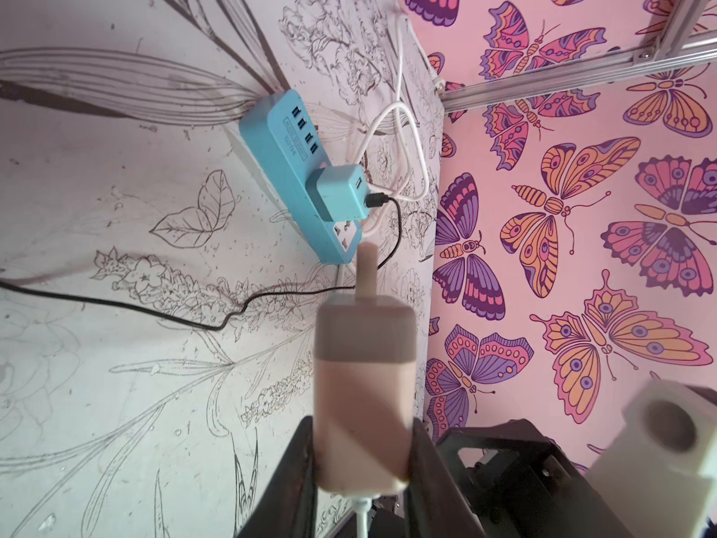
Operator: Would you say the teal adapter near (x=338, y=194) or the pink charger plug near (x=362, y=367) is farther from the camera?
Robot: teal adapter
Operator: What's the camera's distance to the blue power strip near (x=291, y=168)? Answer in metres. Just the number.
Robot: 0.243
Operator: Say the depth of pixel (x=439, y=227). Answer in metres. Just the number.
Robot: 0.742
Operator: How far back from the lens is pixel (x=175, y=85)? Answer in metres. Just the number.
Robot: 0.192
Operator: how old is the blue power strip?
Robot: i can't tell its age from a photo.
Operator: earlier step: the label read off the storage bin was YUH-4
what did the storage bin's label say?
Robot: it said YUH-4
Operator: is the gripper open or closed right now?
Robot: it's closed around a pale pink plug-like object.
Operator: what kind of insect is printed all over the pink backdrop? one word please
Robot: butterflies
